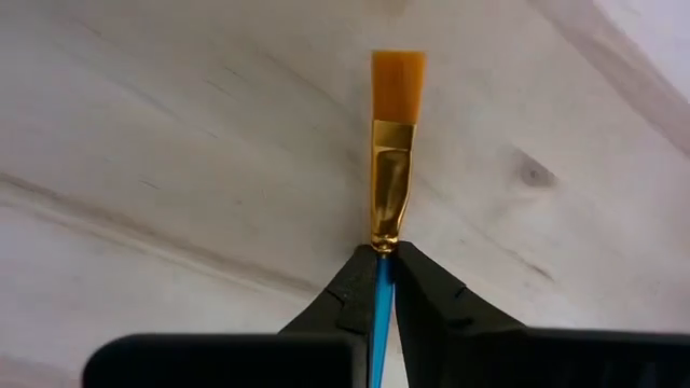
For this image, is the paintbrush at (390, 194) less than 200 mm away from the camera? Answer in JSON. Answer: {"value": true}
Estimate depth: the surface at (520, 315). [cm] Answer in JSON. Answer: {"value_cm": 14.3}
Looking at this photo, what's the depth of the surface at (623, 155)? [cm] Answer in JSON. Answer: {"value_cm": 12.3}
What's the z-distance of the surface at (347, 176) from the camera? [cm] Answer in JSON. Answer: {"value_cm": 10.6}
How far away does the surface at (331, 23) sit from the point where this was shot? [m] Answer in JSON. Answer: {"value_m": 0.089}
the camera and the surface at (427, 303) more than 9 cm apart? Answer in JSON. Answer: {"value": false}
